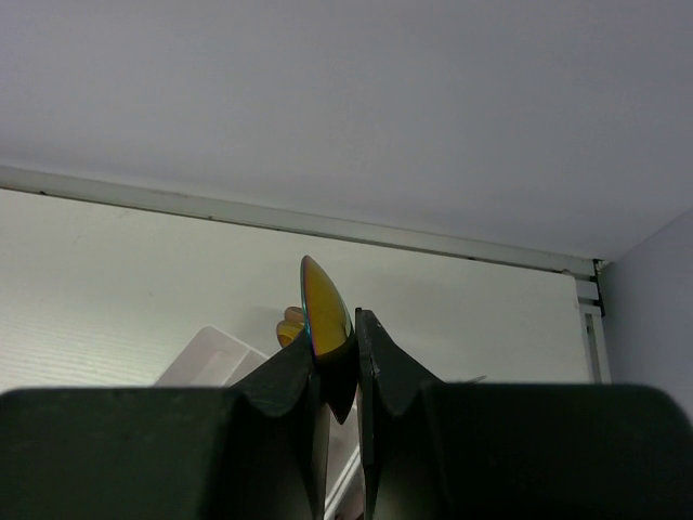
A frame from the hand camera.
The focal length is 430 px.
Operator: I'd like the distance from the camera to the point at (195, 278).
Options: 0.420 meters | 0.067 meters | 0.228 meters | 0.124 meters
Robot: 0.420 meters
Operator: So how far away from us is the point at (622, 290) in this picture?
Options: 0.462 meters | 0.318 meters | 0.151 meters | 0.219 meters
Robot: 0.462 meters
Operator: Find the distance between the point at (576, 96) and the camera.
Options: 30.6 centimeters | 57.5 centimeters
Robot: 30.6 centimeters
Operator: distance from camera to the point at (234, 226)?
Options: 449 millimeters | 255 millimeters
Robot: 449 millimeters
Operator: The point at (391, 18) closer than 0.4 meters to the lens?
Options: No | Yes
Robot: Yes
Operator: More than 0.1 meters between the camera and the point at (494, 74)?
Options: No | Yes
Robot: Yes
